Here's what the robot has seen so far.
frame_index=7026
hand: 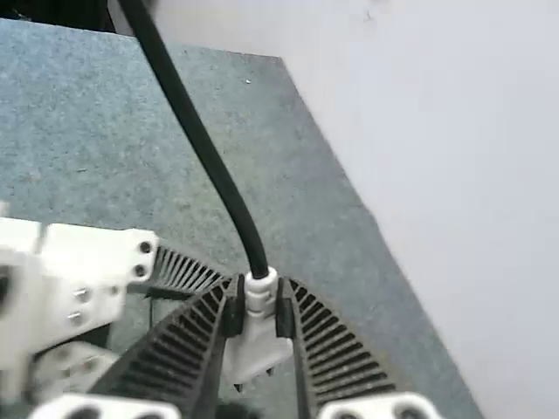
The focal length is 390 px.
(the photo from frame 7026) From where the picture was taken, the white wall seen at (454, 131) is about 512 millimetres away.
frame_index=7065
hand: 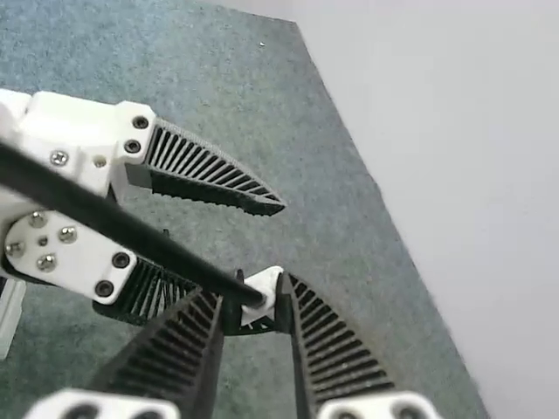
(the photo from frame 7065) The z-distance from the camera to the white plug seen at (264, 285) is 130 millimetres.
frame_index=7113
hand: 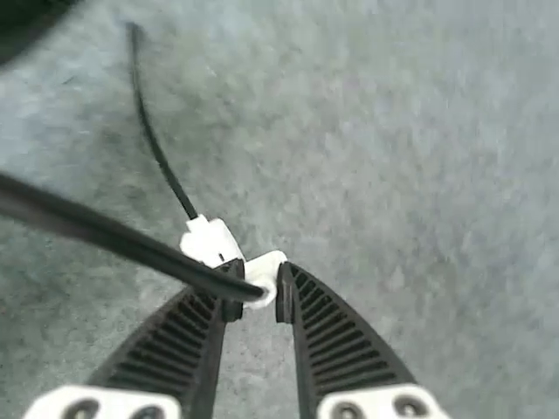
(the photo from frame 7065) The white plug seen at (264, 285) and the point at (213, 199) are 59 millimetres apart.
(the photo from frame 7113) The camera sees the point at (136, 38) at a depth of 257 millimetres.
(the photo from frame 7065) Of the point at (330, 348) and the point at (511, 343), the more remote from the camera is the point at (511, 343).
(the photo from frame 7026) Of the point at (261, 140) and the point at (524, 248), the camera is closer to the point at (524, 248).
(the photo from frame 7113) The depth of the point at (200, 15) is 265 millimetres.
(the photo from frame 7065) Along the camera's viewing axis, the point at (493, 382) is 517 millimetres out.
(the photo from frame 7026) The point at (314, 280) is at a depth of 502 millimetres.
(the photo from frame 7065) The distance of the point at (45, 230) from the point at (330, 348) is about 103 millimetres.
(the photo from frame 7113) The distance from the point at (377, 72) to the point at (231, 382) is 243 millimetres.
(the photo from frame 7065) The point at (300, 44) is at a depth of 748 millimetres.
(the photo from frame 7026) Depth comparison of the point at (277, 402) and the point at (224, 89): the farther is the point at (224, 89).
